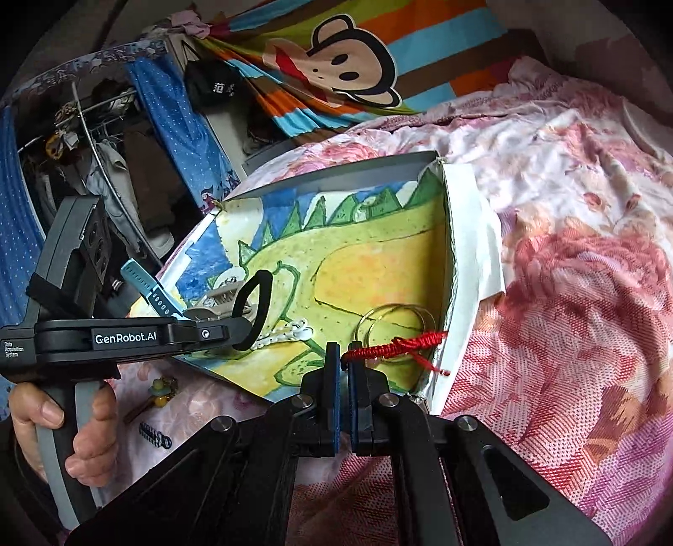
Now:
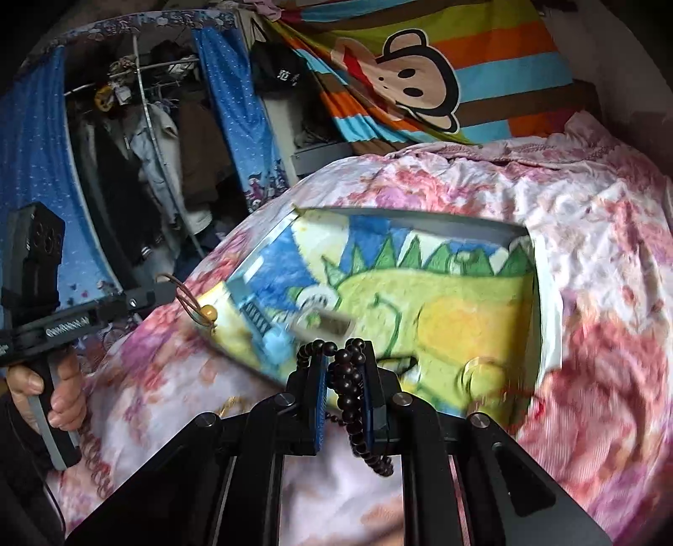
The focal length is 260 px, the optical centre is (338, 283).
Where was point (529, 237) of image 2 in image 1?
[438, 158]
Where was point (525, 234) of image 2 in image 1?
[434, 158]
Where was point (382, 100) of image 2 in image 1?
[319, 90]
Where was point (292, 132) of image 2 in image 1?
[239, 141]
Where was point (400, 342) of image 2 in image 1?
[296, 302]
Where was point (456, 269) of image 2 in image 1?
[362, 215]
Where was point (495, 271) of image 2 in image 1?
[403, 204]
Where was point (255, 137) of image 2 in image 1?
[200, 153]
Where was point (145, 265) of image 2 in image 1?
[119, 297]
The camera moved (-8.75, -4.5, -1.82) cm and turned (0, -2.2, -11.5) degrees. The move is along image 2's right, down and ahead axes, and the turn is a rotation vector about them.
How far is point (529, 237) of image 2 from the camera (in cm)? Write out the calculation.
Match in image 1: (438, 158)
Lens distortion: too large to triangulate
Depth by eye ~ 23.0 cm
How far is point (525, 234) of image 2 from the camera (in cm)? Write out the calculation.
Match in image 1: (434, 158)
Lens distortion: too large to triangulate
Depth by eye ~ 23.9 cm
